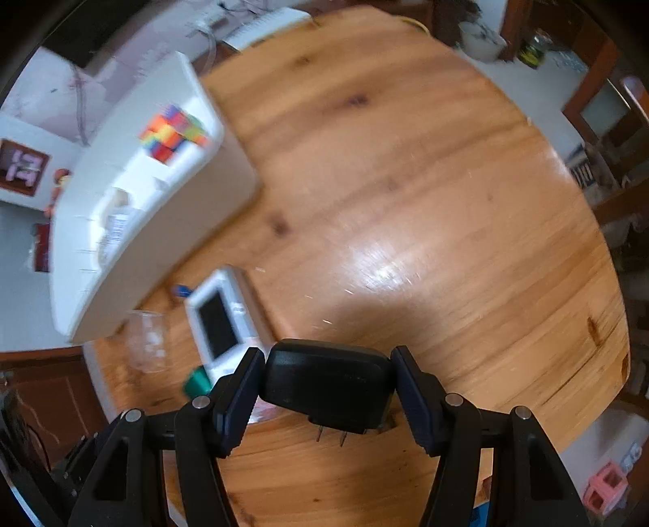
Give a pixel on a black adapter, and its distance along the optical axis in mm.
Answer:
[327, 385], 97 mm

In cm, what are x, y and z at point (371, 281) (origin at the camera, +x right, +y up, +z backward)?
(2.8, 0.3, -15.9)

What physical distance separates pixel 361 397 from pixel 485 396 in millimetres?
107

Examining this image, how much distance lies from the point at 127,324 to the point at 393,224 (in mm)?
281

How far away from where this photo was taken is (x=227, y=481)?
17.1cm

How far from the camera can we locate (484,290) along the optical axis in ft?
0.464

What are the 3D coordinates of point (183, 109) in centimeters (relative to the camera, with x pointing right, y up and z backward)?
(-18.4, 22.5, -22.0)

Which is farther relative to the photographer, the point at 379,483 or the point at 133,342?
the point at 133,342

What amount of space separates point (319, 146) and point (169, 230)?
12.9 centimetres

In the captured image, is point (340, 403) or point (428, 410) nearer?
point (428, 410)

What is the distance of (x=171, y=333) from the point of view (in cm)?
19.2

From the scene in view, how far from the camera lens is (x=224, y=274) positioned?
153mm

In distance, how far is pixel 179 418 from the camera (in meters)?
0.061

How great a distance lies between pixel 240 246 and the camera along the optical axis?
0.181 m

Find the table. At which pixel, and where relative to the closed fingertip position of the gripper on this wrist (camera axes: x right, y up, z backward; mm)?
[406, 203], offset (51, 93, -28)

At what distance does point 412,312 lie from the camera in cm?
15.1

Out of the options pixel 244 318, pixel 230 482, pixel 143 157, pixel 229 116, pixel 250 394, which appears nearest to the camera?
pixel 250 394

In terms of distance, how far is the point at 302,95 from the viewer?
0.601ft

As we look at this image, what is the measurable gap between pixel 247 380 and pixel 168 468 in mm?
253
